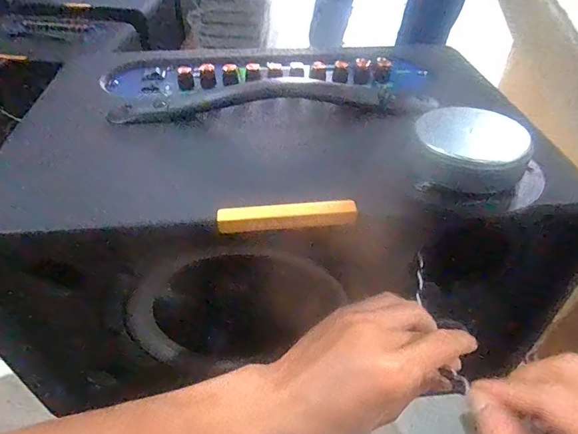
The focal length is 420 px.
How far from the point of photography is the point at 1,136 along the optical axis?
1.085 metres

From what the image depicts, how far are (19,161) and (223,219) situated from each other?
44.05 inches

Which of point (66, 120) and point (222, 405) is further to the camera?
point (66, 120)

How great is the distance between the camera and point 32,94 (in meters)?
1.122

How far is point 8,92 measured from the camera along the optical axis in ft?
3.539

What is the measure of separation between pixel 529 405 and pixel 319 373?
0.108 metres

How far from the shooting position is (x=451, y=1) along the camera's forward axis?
3.470ft

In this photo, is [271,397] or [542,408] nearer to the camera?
[542,408]

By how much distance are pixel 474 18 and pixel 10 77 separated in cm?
118.6

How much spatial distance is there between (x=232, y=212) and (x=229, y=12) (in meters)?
1.358

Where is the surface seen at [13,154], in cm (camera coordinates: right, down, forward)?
(-72.3, -16.3, 110.2)

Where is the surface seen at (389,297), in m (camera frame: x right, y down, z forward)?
(0.069, 0.055, 0.285)

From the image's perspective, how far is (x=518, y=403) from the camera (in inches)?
8.28

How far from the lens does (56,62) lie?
113.8cm

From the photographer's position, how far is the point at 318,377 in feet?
0.808

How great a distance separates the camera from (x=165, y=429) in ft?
0.787

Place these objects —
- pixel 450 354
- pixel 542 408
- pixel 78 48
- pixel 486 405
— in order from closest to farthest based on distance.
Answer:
pixel 542 408 → pixel 486 405 → pixel 450 354 → pixel 78 48

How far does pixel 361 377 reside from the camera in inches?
9.02

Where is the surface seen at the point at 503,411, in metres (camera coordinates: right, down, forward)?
(0.110, 0.099, 0.214)

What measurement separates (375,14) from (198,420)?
3.874 feet

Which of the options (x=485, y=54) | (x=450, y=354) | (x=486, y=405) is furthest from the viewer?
(x=485, y=54)

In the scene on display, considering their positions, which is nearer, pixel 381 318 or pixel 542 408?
pixel 542 408

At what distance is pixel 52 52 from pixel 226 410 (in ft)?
3.928
